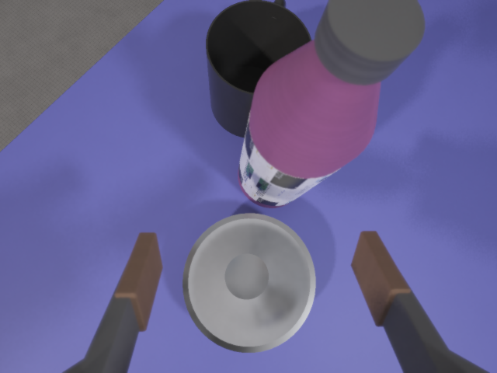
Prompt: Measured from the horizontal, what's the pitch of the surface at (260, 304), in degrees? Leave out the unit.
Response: 42

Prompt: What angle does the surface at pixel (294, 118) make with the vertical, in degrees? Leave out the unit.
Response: 25

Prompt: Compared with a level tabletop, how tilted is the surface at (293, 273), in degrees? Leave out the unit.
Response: 48

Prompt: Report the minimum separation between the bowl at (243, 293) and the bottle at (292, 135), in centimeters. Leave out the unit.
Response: 1.2

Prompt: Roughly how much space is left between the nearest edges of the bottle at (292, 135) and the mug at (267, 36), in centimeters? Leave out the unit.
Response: 0.7

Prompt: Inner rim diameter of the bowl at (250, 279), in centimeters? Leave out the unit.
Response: 9.2

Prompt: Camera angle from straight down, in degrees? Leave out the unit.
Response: 13

